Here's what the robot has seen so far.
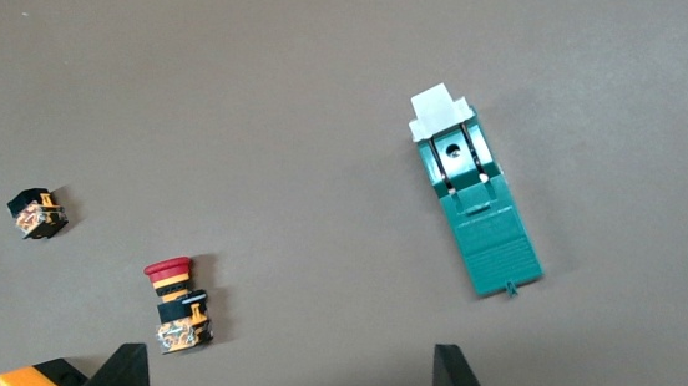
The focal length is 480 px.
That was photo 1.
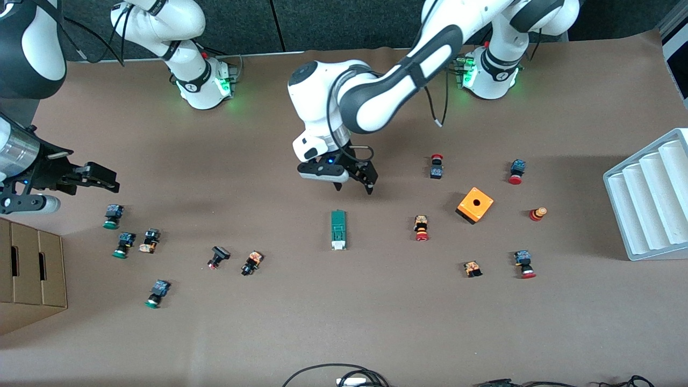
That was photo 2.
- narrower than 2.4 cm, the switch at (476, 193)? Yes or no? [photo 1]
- No.
